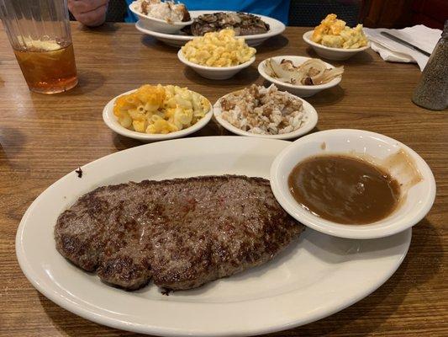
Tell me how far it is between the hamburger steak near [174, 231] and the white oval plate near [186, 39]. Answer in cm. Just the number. 46.5
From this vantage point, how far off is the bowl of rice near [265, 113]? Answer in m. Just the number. 0.586
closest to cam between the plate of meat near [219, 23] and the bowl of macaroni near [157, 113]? bowl of macaroni
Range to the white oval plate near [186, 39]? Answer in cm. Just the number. 79.9
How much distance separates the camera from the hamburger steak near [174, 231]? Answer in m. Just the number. 0.421
